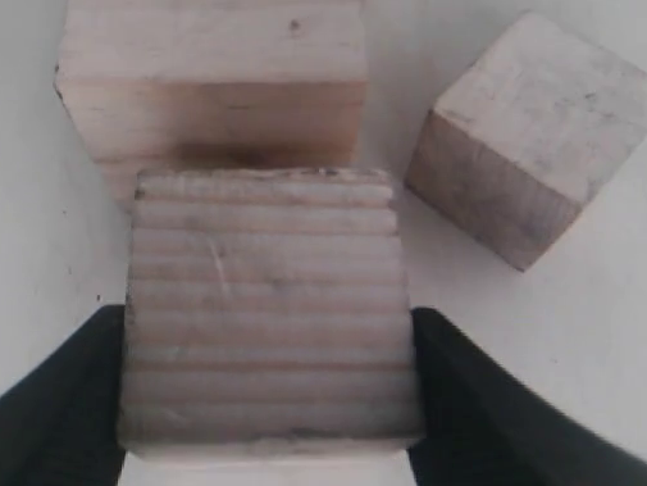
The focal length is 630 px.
Question: How wide does the hand have to open to take the smallest cube, in centimeters? No need to be exact. Format: JSON
Answer: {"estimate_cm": 4}

Question: Whats the length of the smallest cube
Report lengths in centimeters. No need to be exact. Format: JSON
Answer: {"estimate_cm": 5}

Question: What is the depth value of the smallest cube, in centimeters? No need to be exact. Format: JSON
Answer: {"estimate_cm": 13}

